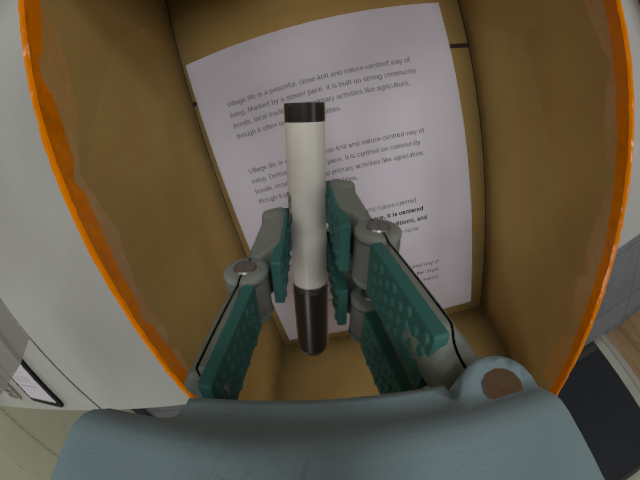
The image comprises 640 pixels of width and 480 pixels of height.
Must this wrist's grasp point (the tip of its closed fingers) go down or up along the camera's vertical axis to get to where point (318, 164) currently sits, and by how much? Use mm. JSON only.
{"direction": "up", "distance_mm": 32}

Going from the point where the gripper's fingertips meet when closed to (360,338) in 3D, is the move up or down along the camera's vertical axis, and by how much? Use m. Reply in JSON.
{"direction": "down", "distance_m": 0.035}

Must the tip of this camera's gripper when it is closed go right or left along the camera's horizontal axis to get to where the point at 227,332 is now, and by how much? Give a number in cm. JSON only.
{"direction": "left", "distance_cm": 1.8}

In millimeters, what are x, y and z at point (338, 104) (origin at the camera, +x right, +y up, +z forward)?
(14, 105, 216)

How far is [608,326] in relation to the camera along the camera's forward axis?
140.2cm

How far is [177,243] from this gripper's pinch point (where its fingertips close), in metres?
0.092

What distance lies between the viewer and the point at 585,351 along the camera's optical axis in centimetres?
144.0

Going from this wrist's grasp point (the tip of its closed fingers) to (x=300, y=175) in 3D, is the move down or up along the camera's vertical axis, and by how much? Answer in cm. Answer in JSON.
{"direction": "up", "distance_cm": 2.7}

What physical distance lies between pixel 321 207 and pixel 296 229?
0.015 metres

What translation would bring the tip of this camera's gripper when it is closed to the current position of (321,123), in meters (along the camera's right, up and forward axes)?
(0.005, 0.048, -0.015)

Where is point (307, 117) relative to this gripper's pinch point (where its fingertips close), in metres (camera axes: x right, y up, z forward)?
(0.000, 0.048, -0.020)

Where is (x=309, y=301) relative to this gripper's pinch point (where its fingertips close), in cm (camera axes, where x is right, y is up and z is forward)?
(0.0, -3.0, 1.7)

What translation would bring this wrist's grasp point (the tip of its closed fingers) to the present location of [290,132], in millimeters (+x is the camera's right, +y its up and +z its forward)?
(-7, 44, -15)

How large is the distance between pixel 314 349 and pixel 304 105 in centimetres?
12.6

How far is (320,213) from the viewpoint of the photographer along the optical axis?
131mm

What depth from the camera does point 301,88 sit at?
0.211 metres

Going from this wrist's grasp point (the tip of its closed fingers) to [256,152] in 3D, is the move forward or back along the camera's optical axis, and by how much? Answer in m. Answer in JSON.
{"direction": "forward", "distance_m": 0.104}

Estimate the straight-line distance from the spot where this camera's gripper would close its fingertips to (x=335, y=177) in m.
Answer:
0.126

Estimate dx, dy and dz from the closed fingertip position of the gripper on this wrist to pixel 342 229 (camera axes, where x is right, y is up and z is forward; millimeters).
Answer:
(12, 4, -36)

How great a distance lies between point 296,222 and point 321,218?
0.011m
